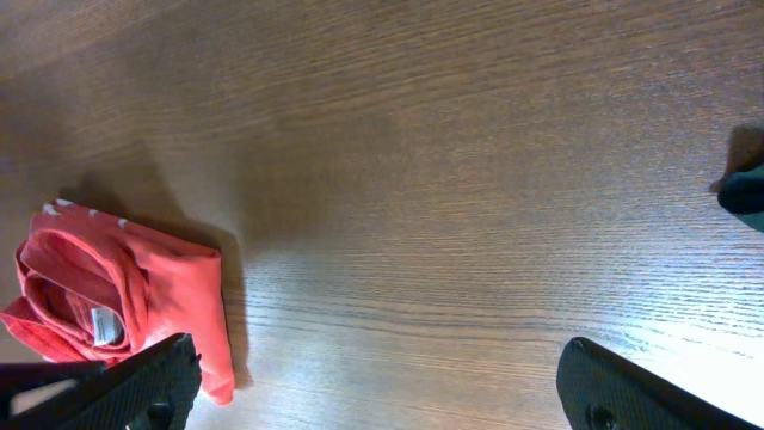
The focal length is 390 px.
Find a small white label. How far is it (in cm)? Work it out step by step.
Location: (108, 326)
Edges: (105, 307), (109, 343)
Span in the image = √((109 - 105)² + (343 - 307)²) = 36 px
Actual span ≈ 3.3 cm
Distance from the camera = focal length × actual span / span in the image = 390 × 3.3 / 36 = 35.8 cm
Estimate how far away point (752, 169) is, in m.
0.193
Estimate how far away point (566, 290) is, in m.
0.247
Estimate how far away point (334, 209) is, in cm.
29.4
